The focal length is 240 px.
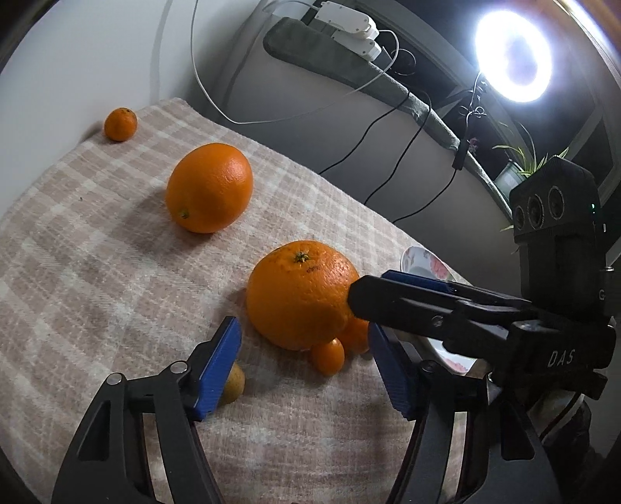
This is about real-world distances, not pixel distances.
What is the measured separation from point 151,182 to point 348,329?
205 millimetres

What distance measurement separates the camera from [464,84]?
2.482 ft

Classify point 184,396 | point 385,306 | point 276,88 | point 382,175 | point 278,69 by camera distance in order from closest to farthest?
point 184,396
point 385,306
point 278,69
point 276,88
point 382,175

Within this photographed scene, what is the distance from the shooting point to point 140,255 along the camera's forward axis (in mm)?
133

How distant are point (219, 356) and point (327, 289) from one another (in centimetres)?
6.7

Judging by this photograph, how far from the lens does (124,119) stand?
6.16 inches

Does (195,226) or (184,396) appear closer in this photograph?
(184,396)

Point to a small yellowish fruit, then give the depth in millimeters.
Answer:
[233, 385], 105 millimeters

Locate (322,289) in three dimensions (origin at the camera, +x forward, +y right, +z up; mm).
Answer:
(127, 9, -17)

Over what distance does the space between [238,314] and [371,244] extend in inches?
8.10

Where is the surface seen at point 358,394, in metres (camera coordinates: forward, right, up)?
(0.160, 0.041, -0.106)

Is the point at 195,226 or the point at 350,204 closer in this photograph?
the point at 195,226

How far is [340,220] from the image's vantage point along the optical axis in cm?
29.3

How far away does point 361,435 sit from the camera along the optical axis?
0.138m

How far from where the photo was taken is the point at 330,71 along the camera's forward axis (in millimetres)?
324

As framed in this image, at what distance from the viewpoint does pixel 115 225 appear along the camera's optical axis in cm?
13.1

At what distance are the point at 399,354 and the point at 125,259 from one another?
0.537 ft

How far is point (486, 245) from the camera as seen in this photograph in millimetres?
530
